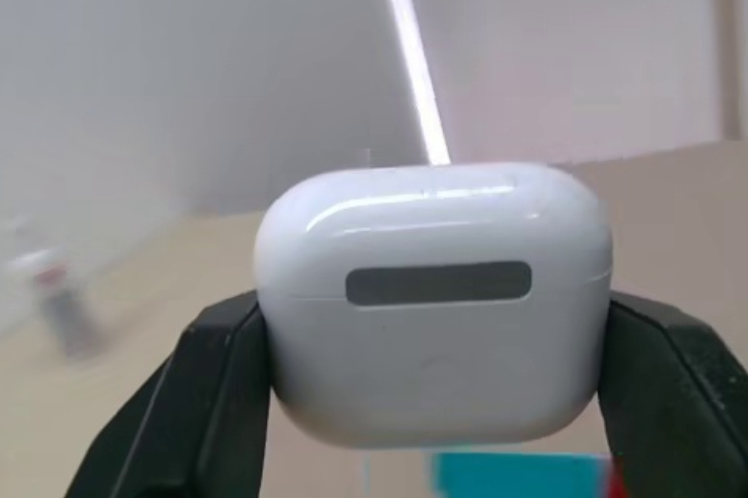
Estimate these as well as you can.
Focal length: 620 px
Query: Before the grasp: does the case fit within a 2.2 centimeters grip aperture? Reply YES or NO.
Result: NO
